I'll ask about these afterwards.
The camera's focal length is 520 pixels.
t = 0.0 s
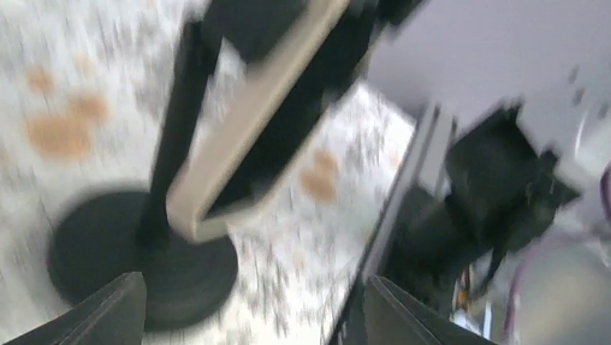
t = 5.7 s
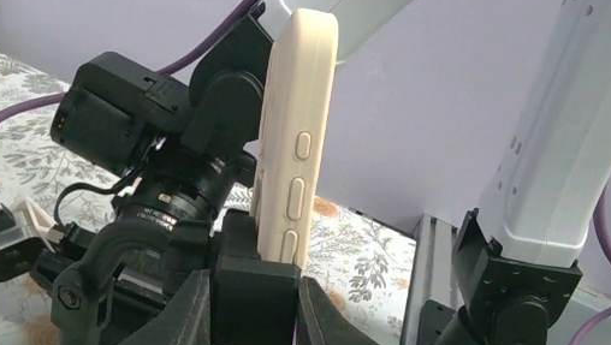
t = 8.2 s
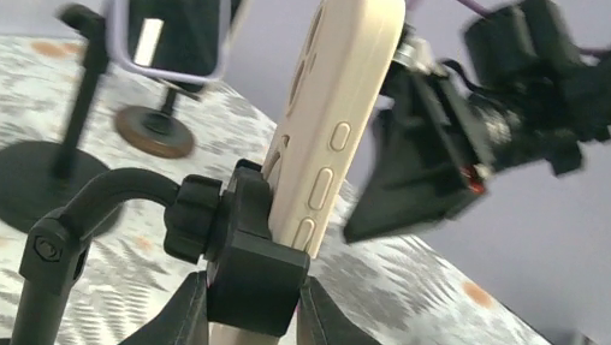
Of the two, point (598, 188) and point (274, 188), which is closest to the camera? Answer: point (274, 188)
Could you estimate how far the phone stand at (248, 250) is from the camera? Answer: 12.8 cm
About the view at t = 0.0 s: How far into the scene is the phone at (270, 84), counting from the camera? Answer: 14.9 cm
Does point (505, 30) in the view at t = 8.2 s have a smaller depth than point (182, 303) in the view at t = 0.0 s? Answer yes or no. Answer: no
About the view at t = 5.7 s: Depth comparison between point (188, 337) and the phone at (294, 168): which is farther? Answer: the phone at (294, 168)
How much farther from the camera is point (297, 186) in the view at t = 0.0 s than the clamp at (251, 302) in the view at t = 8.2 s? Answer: 32.2 cm
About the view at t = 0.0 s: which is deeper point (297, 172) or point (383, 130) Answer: point (383, 130)
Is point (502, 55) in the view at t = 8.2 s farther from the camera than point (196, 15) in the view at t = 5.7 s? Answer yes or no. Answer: no
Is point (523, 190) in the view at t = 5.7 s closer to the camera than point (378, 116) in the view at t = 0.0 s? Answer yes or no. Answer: yes
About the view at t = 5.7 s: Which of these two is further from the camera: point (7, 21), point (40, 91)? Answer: point (7, 21)
